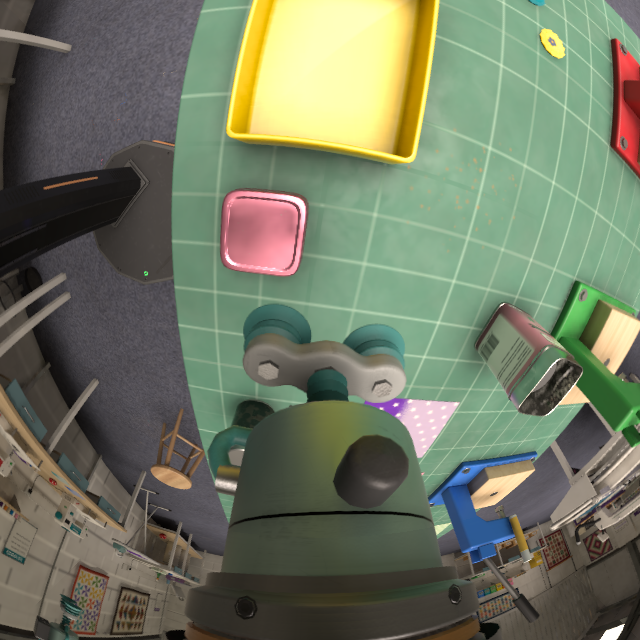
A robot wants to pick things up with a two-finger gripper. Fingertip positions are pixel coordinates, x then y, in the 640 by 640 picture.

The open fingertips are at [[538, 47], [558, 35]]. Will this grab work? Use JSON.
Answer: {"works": true}

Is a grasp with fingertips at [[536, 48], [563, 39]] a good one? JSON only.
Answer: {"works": true}

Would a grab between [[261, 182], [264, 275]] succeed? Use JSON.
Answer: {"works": true}

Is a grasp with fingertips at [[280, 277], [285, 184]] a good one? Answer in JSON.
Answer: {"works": true}

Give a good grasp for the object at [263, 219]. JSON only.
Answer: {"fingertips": [[218, 225], [312, 237]]}

